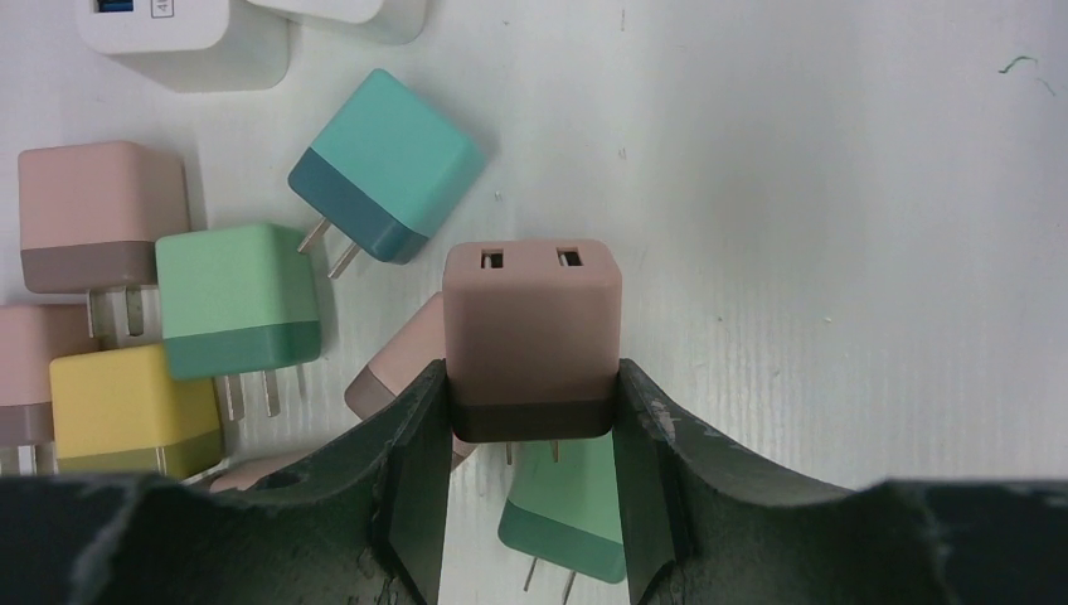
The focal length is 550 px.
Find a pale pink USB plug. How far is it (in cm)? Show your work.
Location: (42, 328)
Edge pixels: (49, 305), (49, 443)
Size in the image = 443 - 305 = 138 px
Real size ≈ 4.4 cm
Distance = focal length · real size / size in the image = 550 · 4.4 / 138 = 17.5 cm
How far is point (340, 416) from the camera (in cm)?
18.9
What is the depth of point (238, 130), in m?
0.189
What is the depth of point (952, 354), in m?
0.173
